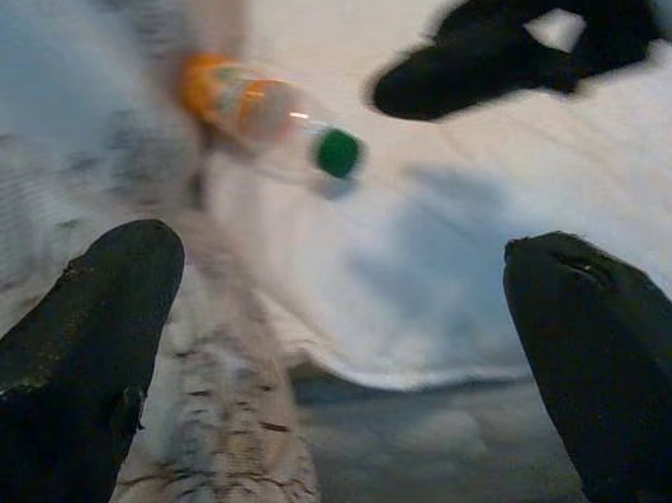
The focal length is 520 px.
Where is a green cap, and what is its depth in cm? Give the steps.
Location: (337, 150)
Edges: (317, 141), (356, 164)
Size in pixels = √((356 - 317)² + (164 - 141)²) = 45 px
Actual size ≈ 2.9 cm
Depth = focal length × actual size / size in pixels = 520 × 2.9 / 45 = 33.5 cm
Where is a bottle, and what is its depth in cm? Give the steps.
Location: (261, 112)
Edges: (245, 147), (294, 88)
Size in pixels = √((294 - 245)² + (147 - 88)²) = 77 px
Actual size ≈ 5.8 cm
Depth = focal length × actual size / size in pixels = 520 × 5.8 / 77 = 39.2 cm
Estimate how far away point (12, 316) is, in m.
0.13
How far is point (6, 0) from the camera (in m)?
0.18
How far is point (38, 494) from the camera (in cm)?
6.0
